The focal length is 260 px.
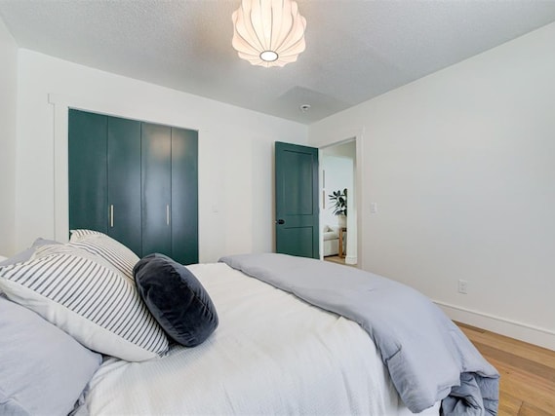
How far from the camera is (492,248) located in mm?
2229

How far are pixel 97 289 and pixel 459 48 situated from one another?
9.89 ft

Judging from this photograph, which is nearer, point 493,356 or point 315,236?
point 493,356

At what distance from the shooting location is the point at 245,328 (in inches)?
38.0

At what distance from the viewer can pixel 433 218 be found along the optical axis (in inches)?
103

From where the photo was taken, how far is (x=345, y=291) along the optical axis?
1200 mm

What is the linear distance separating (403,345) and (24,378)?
1.06 metres

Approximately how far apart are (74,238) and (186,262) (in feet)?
6.12

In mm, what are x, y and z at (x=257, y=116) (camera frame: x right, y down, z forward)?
(-291, -1314, 3690)

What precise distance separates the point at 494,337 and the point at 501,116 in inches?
73.3

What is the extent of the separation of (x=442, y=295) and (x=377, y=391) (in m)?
2.13

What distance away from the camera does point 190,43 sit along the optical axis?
2.15 meters

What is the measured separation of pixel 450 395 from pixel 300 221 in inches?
111

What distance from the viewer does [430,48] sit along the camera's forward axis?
2194 millimetres

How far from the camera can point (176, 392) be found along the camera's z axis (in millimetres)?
655

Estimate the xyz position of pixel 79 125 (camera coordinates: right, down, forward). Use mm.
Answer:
(-1908, -800, 2502)

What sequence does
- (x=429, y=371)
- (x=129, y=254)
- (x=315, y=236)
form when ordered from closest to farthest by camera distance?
(x=429, y=371)
(x=129, y=254)
(x=315, y=236)

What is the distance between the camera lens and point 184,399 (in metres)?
0.64

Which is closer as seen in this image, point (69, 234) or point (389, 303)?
point (389, 303)

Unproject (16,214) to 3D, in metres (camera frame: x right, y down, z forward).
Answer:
(-2.26, 0.06, 2.25)

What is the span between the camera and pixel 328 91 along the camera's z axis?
299 centimetres

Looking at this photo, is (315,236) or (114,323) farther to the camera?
(315,236)

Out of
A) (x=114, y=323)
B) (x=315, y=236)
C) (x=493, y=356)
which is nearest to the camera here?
(x=114, y=323)
